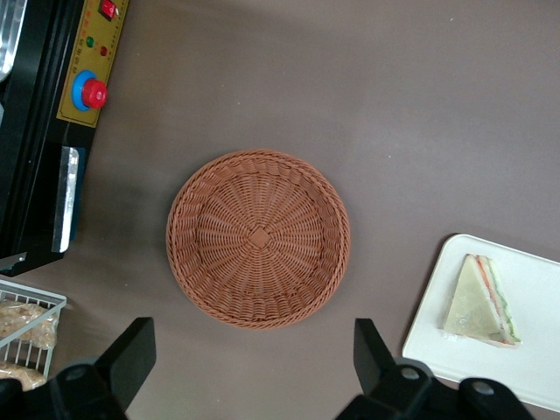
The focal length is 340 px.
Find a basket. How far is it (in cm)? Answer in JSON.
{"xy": [259, 229], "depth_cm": 57.9}
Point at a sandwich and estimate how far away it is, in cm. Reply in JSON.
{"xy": [479, 315], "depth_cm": 57.4}
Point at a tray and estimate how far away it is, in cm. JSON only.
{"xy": [528, 369], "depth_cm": 62.2}
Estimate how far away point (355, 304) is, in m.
0.61
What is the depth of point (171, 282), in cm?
60.9
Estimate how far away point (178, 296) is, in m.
0.61
